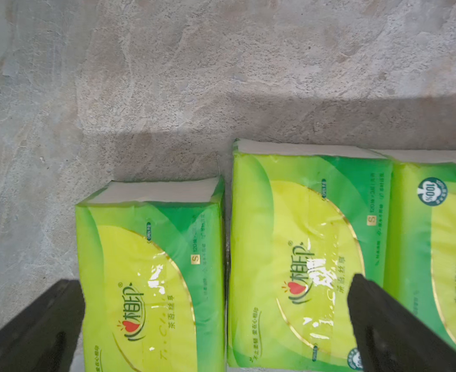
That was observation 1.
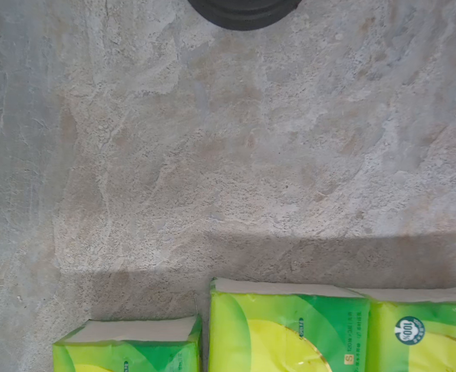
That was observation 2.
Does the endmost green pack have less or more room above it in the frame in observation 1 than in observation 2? Less.
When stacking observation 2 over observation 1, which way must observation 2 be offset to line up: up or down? Up.
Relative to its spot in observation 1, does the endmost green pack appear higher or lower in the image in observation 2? Lower.
